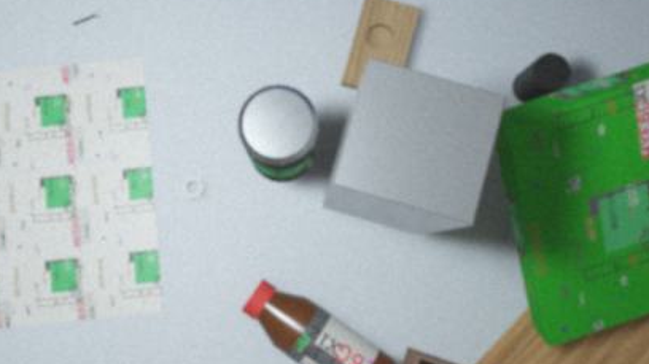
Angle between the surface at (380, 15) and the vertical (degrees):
89
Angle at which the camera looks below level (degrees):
84
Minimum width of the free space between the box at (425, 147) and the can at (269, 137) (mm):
17
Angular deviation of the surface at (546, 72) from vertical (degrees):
90
